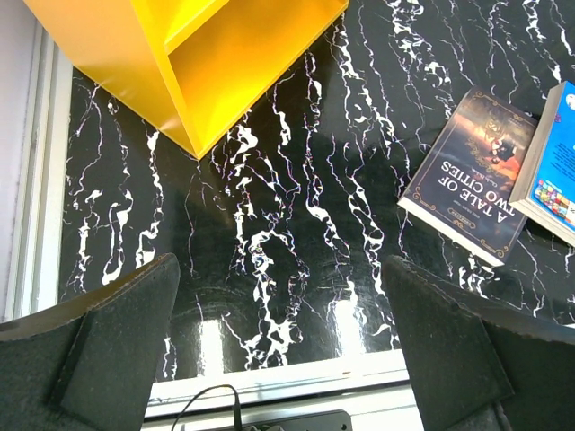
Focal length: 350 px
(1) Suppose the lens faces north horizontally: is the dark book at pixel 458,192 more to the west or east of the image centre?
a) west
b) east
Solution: b)
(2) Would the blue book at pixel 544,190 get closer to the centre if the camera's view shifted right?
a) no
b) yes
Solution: b)
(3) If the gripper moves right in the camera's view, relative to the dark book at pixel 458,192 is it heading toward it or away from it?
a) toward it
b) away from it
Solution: a)
